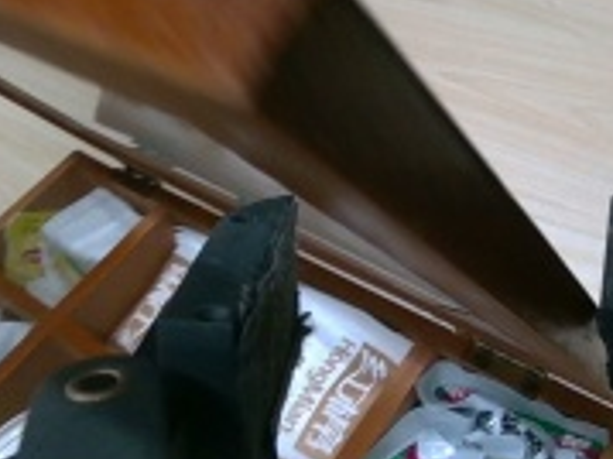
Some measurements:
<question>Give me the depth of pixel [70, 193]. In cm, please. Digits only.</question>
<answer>33.4</answer>
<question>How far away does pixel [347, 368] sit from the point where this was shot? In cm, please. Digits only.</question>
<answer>24.5</answer>
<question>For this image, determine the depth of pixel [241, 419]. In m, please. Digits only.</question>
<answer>0.074</answer>
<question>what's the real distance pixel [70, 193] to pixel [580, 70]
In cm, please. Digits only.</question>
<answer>24.7</answer>
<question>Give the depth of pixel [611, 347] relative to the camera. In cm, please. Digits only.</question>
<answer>9.3</answer>
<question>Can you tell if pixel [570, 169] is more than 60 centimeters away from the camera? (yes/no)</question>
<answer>No</answer>
